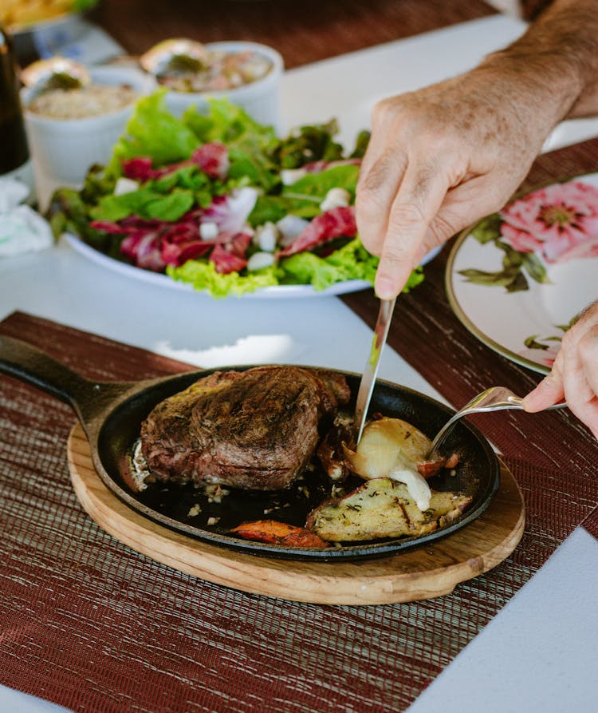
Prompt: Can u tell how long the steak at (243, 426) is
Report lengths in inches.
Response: 4.6 inches

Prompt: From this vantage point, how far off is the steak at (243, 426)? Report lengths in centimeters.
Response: 72.0 centimeters

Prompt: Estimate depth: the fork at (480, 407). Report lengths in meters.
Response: 0.725 meters

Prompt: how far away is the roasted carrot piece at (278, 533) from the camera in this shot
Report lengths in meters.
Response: 0.691 meters

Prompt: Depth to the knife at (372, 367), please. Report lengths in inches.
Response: 29.4 inches

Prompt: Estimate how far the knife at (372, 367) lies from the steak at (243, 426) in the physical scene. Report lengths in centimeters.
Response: 8.3 centimeters

